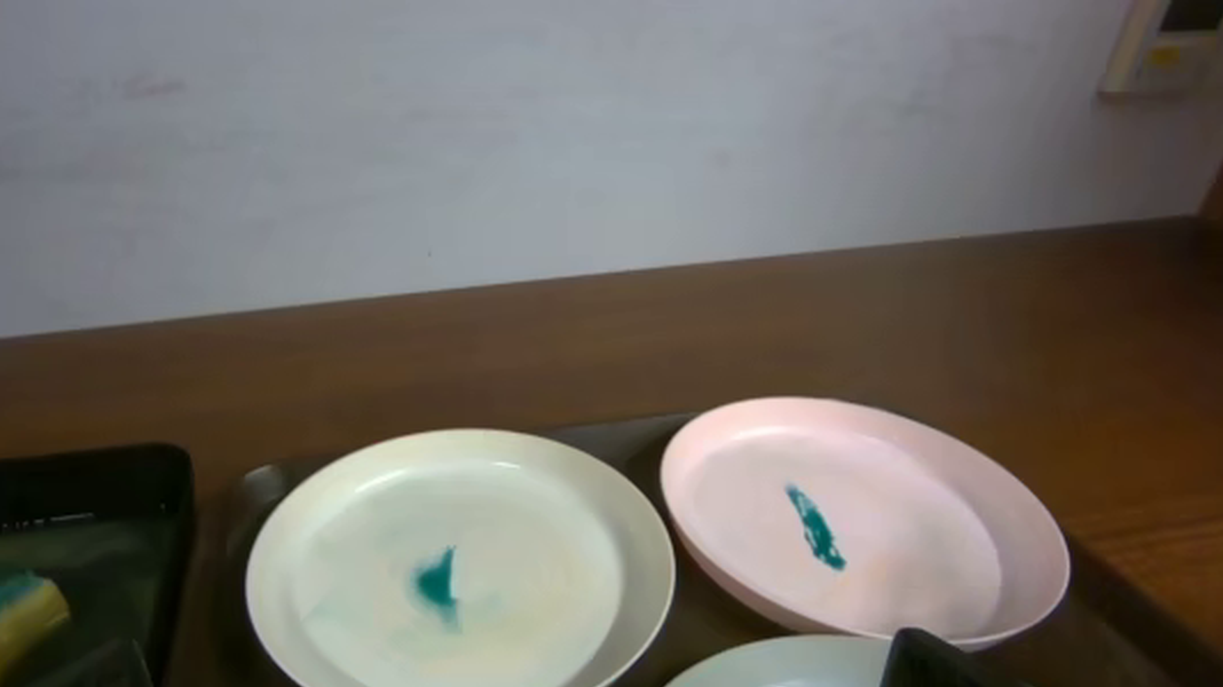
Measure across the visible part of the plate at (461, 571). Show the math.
Actual size ≈ 18.5 cm
Edges: (248, 585), (672, 585)
Size in the image = 672 - 248 = 424 px
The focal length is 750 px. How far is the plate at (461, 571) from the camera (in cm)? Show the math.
Depth = focal length × actual size / size in the image = 750 × 18.5 / 424 = 32.7 cm
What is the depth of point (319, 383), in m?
0.50
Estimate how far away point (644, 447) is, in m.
0.44
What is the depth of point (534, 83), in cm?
57.4
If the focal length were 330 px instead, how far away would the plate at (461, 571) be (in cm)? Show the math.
Depth = focal length × actual size / size in the image = 330 × 18.5 / 424 = 14.4 cm
